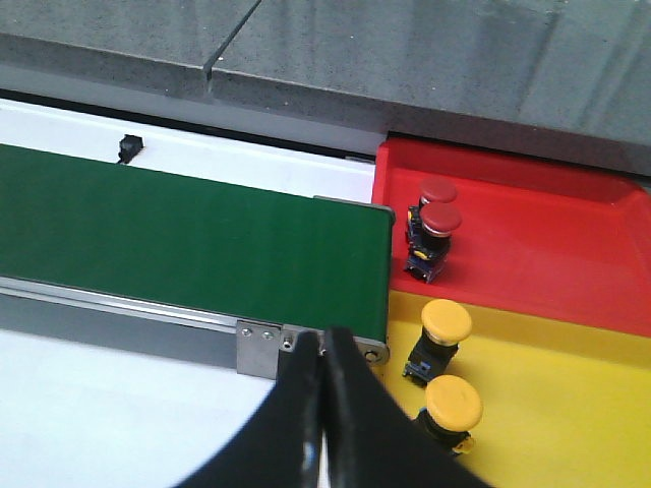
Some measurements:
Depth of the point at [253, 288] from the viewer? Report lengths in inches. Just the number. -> 15.2
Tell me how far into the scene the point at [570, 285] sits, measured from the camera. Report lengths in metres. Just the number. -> 0.520
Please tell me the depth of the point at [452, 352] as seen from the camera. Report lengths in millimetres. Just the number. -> 383
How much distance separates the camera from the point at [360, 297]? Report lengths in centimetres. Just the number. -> 39.1
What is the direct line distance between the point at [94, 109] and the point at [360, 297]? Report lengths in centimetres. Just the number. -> 47.3
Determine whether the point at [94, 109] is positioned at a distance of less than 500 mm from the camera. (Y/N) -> N
